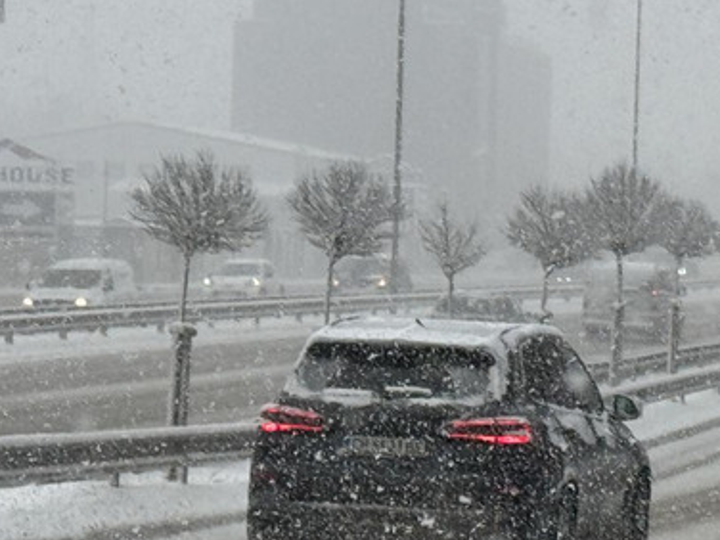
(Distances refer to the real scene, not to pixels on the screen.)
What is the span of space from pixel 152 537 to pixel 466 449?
4027 millimetres

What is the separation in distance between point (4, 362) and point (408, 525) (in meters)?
25.4

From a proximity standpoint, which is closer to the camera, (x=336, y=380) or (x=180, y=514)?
(x=336, y=380)

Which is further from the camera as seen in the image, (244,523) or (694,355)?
(694,355)

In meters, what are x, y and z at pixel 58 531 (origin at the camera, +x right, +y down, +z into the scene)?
(-2.02, 1.76, 14.48)

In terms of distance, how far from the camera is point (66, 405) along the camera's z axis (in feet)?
90.5

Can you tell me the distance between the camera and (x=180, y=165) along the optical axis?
3495 centimetres

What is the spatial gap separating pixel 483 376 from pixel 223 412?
16463 mm

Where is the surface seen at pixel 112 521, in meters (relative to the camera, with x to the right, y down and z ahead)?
(-1.75, 1.79, 15.24)

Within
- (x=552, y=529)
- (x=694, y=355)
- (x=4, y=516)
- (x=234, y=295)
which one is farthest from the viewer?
(x=234, y=295)

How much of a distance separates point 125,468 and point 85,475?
63cm

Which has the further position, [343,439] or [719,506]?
[719,506]

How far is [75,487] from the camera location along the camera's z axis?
16935 millimetres

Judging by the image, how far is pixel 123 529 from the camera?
1486 centimetres

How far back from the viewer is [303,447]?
11.4 meters

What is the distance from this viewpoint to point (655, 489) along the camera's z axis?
19485mm

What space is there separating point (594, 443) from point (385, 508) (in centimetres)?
154

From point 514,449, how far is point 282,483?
127 cm

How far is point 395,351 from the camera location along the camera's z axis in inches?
452

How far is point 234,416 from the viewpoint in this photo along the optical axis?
26.9 m

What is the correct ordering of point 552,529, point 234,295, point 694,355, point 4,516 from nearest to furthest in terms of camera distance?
1. point 552,529
2. point 4,516
3. point 694,355
4. point 234,295

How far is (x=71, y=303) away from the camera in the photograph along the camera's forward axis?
5111 centimetres

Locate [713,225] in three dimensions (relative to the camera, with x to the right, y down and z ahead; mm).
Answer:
(11084, -1416, 66225)
